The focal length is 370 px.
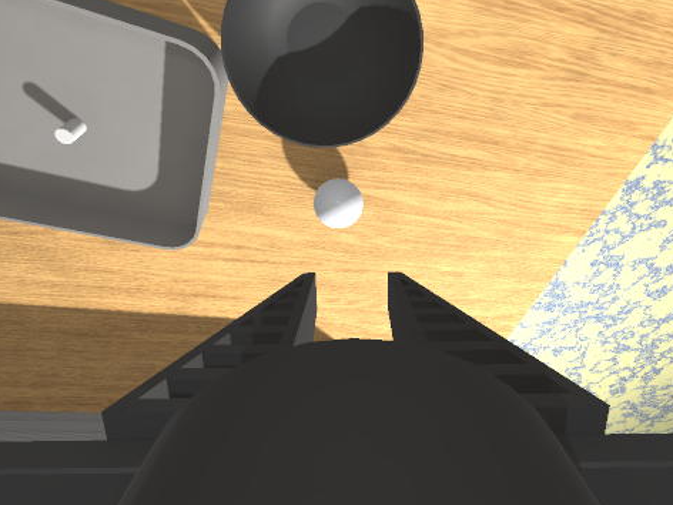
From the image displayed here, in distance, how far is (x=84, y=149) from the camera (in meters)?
0.46

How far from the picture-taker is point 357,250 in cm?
60.3

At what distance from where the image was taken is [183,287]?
0.64m

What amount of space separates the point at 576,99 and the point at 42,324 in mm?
912

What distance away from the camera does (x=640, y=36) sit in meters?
0.39

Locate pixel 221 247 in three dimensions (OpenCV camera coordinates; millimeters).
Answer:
(-180, -14, 583)

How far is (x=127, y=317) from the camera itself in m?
0.69

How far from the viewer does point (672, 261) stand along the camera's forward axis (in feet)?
6.61

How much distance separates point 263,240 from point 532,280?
1.591 ft

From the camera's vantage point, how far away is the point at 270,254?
23.58 inches

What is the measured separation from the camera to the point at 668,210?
1.76m

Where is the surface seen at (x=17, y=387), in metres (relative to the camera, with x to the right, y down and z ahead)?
(-0.654, 0.265, 0.816)

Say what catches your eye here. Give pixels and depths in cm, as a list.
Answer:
- bowl (321, 40): 38.0 cm
- ball (338, 203): 46.3 cm
- bin (32, 77): 39.5 cm

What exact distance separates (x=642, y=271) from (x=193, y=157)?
2.48 m
